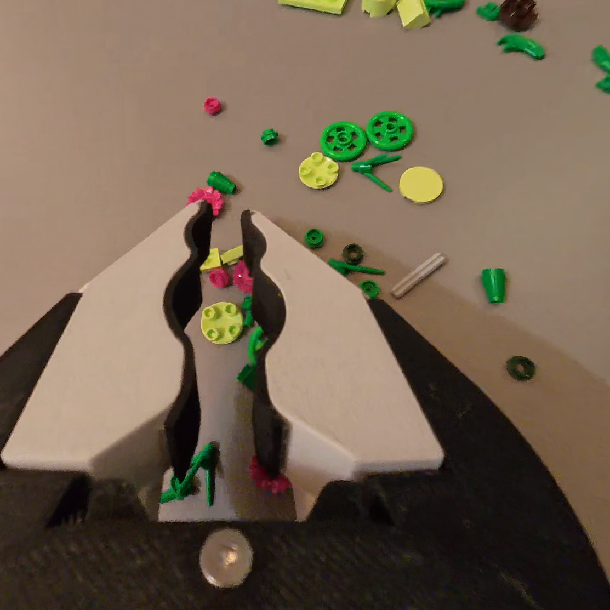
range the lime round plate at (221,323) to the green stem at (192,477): 52 millimeters.
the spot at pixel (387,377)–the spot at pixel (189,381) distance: 35 millimeters.
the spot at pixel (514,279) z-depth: 172 millimeters.
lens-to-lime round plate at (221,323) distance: 162 millimeters.
